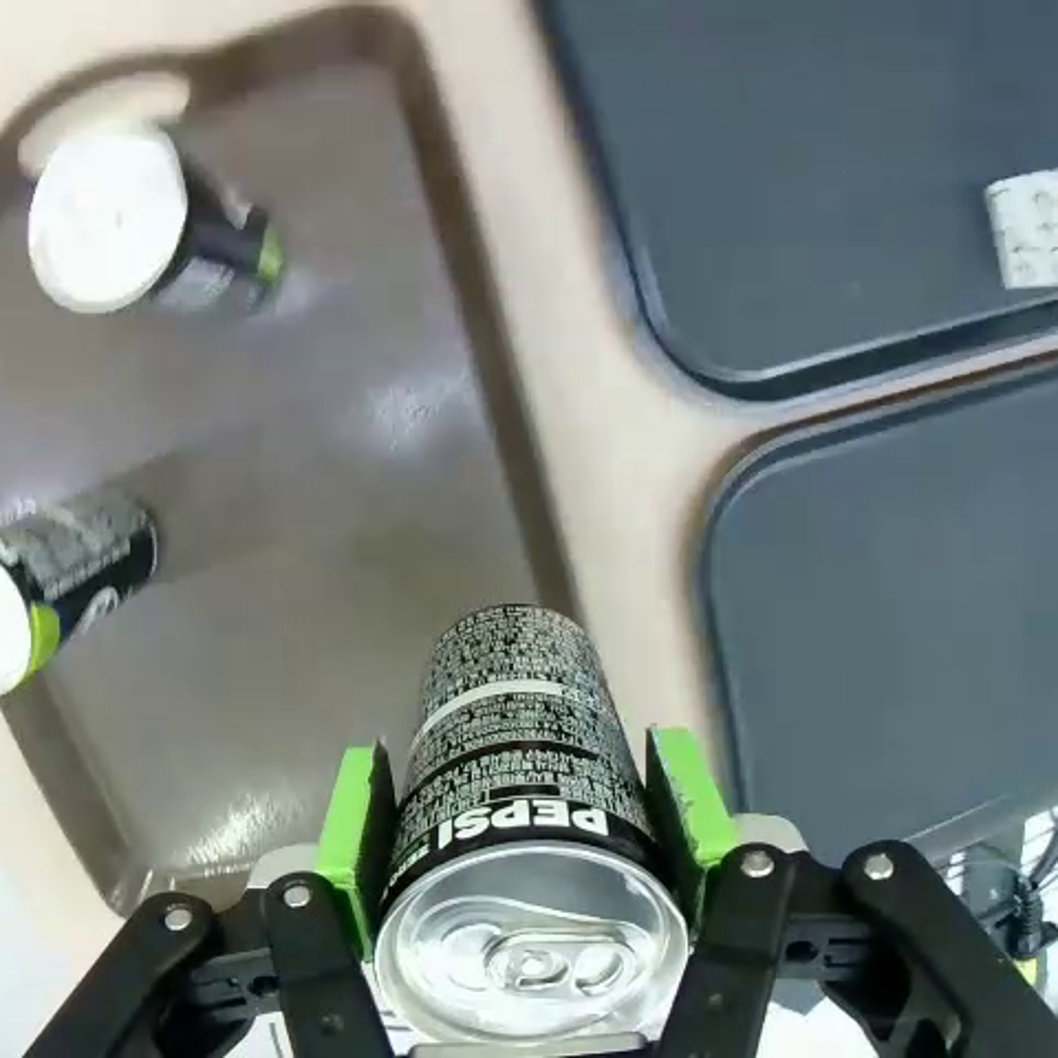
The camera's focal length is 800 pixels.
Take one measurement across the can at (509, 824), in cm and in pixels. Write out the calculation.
True span ≈ 4.2 cm
Edge pixels: (397, 824), (651, 824)
Span in the image = 651 - 397 = 254 px
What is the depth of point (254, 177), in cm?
30.3
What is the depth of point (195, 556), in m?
0.349
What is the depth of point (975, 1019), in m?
0.063
